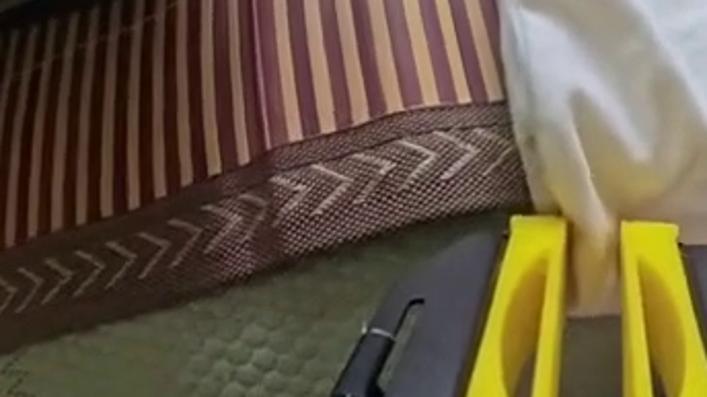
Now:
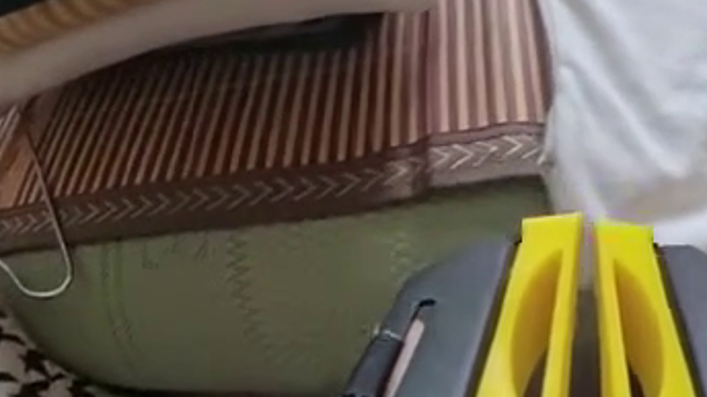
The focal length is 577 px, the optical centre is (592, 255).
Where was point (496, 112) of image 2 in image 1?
[382, 92]
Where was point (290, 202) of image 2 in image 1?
[73, 298]
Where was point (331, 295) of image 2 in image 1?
out of view
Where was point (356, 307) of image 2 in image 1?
out of view
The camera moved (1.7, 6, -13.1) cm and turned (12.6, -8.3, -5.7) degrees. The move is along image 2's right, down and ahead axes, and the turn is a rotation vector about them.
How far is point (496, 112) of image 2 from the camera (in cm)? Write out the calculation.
In image 1: (382, 92)
Lens distortion: too large to triangulate
Depth ≈ 30.6 cm
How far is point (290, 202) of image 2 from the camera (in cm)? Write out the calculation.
In image 1: (73, 298)
Lens distortion: too large to triangulate
Depth ≈ 29.0 cm
